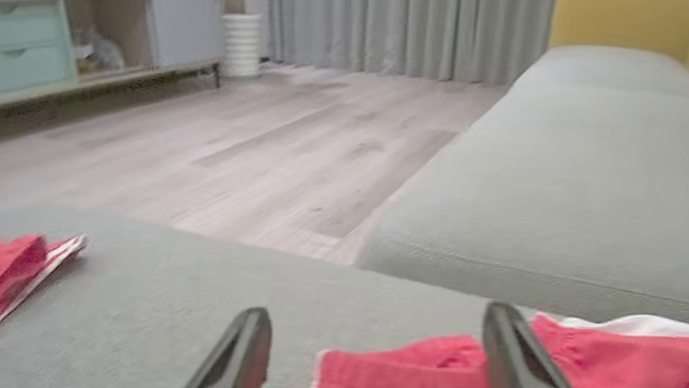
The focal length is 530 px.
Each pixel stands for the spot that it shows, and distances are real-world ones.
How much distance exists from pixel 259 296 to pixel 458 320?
5.43 inches

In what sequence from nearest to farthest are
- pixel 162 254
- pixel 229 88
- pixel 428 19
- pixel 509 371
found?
pixel 509 371
pixel 162 254
pixel 229 88
pixel 428 19

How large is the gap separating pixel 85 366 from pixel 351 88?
3.137m

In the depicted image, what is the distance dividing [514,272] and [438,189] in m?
0.177

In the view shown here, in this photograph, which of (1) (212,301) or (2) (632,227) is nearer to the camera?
(1) (212,301)

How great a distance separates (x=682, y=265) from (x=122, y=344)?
48.3 centimetres

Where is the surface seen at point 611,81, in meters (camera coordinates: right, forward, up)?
(0.726, 1.461, 0.303)

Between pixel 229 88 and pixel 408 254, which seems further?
pixel 229 88

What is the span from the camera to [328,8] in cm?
391.1

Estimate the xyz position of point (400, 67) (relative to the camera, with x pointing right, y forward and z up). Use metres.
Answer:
(0.389, 3.833, 0.859)

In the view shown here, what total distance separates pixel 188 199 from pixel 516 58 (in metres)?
2.637

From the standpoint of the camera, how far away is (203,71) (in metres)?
3.429

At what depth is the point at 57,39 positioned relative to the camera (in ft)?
7.311

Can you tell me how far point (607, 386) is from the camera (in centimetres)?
22.0

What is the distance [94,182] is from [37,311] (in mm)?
1501

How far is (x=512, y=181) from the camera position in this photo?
2.114 ft

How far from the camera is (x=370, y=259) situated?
577mm

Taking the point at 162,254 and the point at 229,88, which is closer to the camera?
the point at 162,254

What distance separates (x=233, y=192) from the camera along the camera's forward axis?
5.378 feet

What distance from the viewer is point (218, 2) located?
10.051 ft

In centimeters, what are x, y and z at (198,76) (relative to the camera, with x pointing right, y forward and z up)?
(-88.5, 340.4, 69.8)

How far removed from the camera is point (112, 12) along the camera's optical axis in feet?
8.887

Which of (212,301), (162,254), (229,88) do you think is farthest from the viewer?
(229,88)
